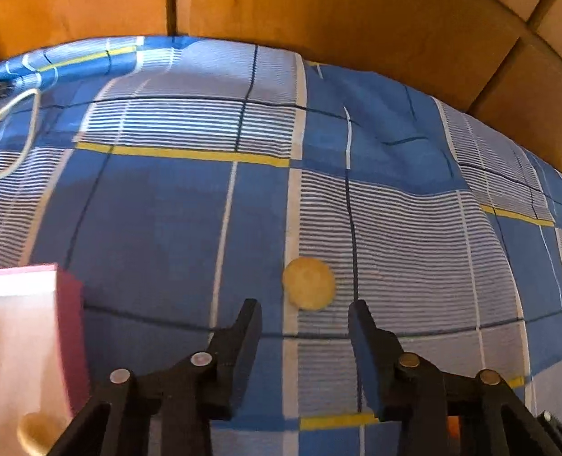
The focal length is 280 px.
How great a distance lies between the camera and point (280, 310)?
0.141 m

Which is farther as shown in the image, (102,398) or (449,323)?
(449,323)

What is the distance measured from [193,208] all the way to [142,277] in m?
0.051

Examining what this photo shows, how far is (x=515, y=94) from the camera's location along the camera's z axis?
0.249 meters

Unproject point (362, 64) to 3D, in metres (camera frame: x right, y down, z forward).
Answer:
(0.087, -0.183, 0.261)

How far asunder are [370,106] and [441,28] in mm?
143

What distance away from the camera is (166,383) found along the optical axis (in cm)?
6.5

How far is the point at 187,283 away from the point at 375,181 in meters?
0.142

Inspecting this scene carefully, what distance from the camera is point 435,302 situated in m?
0.153

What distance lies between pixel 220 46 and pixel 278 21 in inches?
2.50

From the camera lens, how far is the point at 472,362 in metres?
0.134

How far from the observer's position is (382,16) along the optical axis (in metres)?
0.207

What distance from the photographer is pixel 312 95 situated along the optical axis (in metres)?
0.198

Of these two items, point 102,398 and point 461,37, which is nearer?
point 102,398

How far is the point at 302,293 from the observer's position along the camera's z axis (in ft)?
0.436

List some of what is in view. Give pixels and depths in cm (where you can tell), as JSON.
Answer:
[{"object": "pale yellow round fruit", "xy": [308, 282], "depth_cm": 13.2}, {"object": "pink box", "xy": [12, 324]}]

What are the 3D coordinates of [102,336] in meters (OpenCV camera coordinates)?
(-0.094, 0.055, 0.115)
